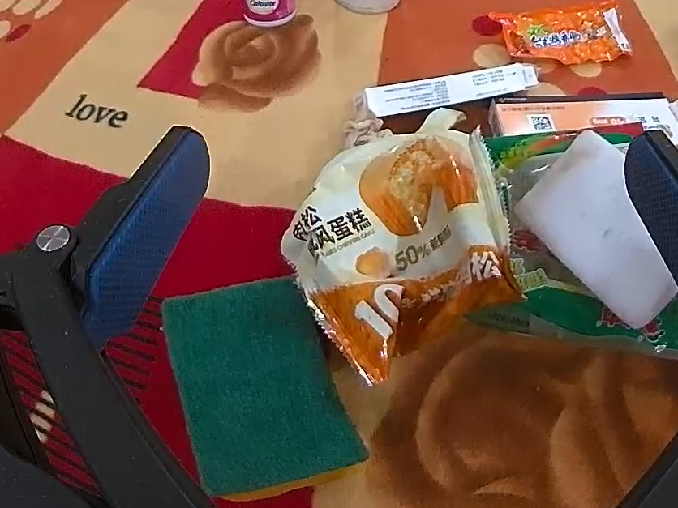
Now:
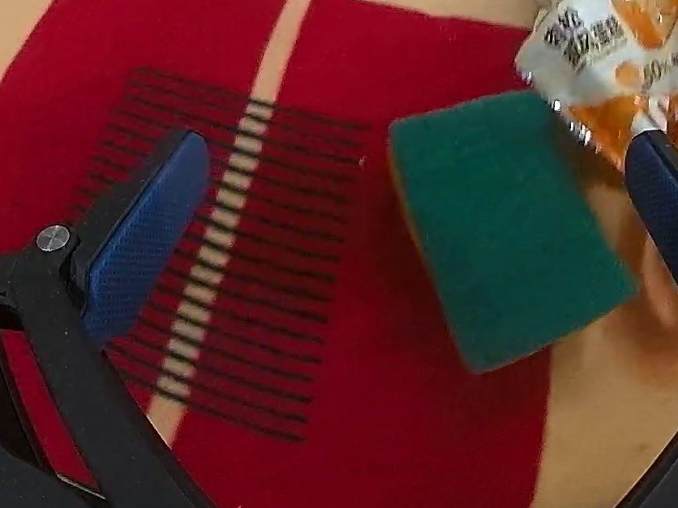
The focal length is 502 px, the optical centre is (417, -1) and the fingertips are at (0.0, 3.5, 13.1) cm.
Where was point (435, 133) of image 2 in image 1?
[199, 310]
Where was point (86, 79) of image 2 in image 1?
out of view
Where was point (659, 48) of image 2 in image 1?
[415, 233]
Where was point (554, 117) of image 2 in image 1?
[303, 300]
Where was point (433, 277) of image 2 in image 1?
[187, 424]
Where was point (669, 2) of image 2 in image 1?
[419, 190]
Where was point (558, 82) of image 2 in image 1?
[308, 270]
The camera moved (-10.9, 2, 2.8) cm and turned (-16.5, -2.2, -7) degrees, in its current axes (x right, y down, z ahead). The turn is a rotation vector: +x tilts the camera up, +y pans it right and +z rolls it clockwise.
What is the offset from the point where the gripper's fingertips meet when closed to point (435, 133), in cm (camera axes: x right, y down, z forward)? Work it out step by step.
Match in image 1: (199, 310)
Lens distortion: too large to triangulate
Estimated depth ~ 17.9 cm
Right of the camera = (x - centre x) * depth / focal length = (435 - 417) * 17.9 / 502 = 0.6 cm
Down from the camera = (y - centre y) * depth / focal length = (133 - (-1)) * 17.9 / 502 = 4.8 cm
From the fingertips = (right, down, depth) - fingertips = (0.6, 4.8, 17.9) - (0.0, 3.5, 13.1) = (0.6, 1.3, 4.8) cm
Between the fingers? no
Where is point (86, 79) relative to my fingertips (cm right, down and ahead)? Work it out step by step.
Match in image 1: out of view, so can't triangulate
Estimated depth ~ 19.8 cm
Right of the camera ~ -15.7 cm
Down from the camera ~ 3.8 cm
From the fingertips = (right, down, depth) - fingertips = (-15.7, 3.8, 19.8) - (0.0, 3.5, 13.1) = (-15.7, 0.3, 6.7) cm
Between the fingers? no
